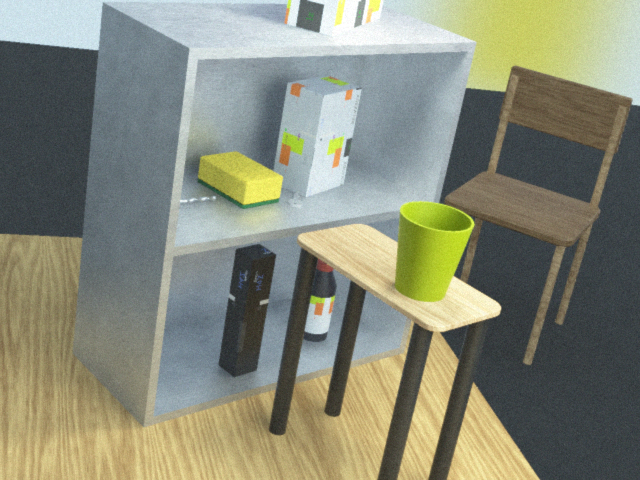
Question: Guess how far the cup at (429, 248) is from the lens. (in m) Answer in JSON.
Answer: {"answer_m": 1.19}

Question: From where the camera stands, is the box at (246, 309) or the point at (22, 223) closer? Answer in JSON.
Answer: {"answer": "box at (246, 309)"}

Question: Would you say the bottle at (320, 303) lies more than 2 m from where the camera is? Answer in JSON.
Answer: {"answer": false}

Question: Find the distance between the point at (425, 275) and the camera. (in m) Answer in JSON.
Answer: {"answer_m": 1.21}

